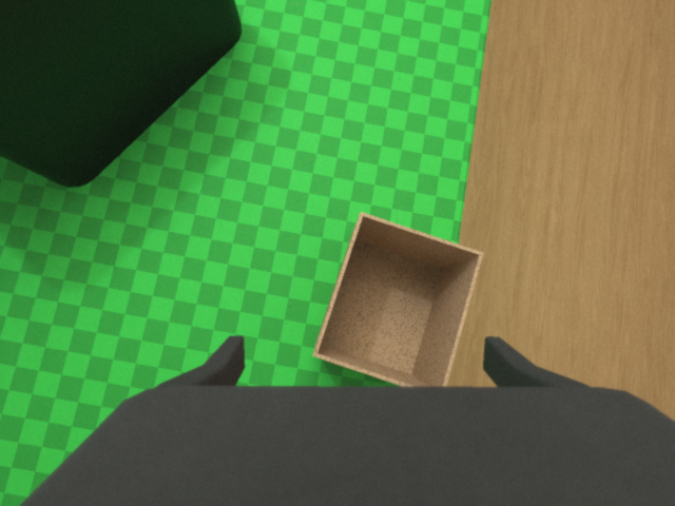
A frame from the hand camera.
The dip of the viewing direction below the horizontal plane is 81 deg.
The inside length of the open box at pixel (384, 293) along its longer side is 7.3 cm.
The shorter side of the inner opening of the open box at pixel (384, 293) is 6.4 cm.
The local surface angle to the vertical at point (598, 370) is 90 deg.
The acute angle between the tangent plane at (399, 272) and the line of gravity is 90 deg.
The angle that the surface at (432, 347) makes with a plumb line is 0 deg.
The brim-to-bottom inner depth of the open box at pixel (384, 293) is 6.4 cm.
